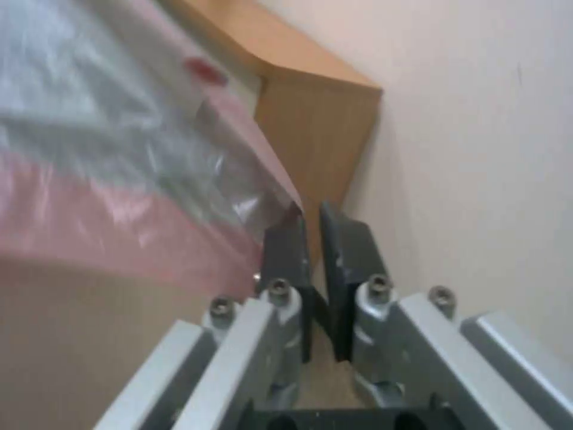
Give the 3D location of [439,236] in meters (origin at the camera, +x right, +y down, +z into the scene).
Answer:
(0.285, 0.032, 0.539)

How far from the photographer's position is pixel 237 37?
0.342m

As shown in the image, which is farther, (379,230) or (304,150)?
(379,230)

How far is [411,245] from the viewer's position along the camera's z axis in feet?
1.881

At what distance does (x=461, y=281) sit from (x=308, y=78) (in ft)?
1.321

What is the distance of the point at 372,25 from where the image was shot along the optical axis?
0.556m

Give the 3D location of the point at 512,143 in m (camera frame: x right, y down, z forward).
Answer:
(0.356, -0.083, 0.452)

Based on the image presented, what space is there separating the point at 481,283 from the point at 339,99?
0.353m

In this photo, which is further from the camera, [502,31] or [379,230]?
[379,230]

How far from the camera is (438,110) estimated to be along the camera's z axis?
0.509 m

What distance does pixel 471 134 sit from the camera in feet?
1.588

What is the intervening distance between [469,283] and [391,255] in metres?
0.142

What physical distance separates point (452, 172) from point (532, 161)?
110 mm

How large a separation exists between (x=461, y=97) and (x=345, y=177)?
0.225 meters

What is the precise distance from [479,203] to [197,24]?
490 mm

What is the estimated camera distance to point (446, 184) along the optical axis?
0.518m

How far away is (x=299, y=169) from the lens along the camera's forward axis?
44.9 centimetres

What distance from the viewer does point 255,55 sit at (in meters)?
0.311

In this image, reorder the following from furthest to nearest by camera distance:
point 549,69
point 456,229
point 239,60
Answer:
point 456,229 > point 549,69 > point 239,60

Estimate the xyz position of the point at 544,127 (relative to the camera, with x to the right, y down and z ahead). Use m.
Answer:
(0.383, -0.097, 0.427)

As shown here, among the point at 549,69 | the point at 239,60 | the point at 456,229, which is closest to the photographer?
the point at 239,60

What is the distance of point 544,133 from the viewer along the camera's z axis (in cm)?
42.7

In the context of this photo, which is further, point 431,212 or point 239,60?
point 431,212
